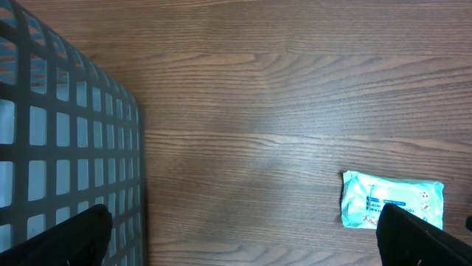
Which way should I jog the tool to line it up with the wipes pack at (371, 191), left or right? Right
Forward distance along the gripper's pointing direction, fingertips to the wipes pack at (371, 191) (mm)? 179 millimeters
